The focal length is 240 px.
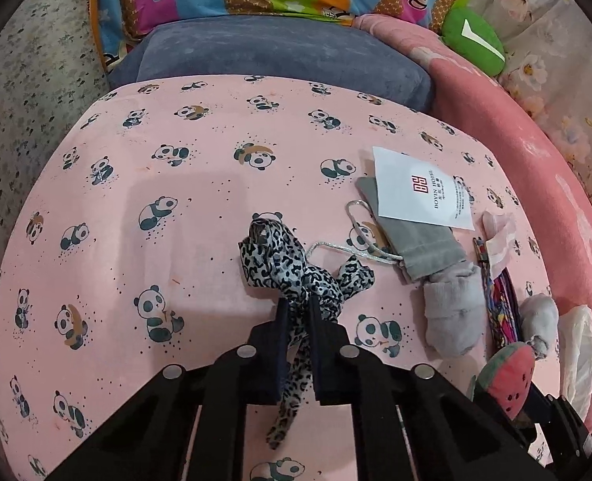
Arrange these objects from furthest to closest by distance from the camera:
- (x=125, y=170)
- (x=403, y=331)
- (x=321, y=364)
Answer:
(x=125, y=170) > (x=403, y=331) > (x=321, y=364)

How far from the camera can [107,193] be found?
15.8cm

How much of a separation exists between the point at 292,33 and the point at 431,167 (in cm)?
52.1

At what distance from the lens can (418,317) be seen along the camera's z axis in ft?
0.497

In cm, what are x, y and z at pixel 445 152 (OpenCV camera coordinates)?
(19.4, -11.4, 25.8)

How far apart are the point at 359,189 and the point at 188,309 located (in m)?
0.156

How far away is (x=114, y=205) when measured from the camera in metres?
0.154

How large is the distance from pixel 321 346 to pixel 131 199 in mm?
173

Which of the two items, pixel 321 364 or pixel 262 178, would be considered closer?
pixel 321 364

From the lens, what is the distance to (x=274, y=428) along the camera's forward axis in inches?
3.95

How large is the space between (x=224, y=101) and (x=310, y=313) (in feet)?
0.792

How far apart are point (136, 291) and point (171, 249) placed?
0.037 meters

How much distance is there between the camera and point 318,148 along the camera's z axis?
21.0 cm

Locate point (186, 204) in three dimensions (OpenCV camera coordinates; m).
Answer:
(-0.079, -0.026, 0.163)

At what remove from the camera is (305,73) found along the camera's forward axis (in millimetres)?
380

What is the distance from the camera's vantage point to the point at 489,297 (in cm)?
16.4

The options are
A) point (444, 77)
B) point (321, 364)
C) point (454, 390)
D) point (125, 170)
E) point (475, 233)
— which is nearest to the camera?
point (454, 390)

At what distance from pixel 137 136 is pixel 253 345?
0.231 m

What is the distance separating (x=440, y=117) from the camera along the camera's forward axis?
524 mm

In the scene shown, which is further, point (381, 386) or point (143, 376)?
point (143, 376)

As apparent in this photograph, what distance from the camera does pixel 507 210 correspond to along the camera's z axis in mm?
240

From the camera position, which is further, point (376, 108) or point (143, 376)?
point (376, 108)

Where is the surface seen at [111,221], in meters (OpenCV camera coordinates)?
(-0.140, -0.014, 0.147)
